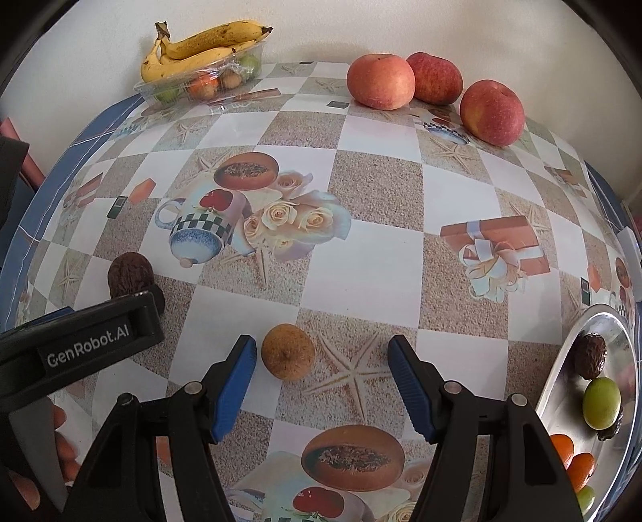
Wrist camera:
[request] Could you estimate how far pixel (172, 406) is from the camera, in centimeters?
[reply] ~6.2cm
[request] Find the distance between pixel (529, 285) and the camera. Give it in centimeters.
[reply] ~13.0cm
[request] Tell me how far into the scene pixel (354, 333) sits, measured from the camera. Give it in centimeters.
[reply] ~12.7cm
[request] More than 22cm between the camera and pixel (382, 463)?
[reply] No
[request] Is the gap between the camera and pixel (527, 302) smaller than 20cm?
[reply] Yes
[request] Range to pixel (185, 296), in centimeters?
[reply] ~13.7cm
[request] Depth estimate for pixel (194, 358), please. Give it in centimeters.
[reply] ~12.1cm
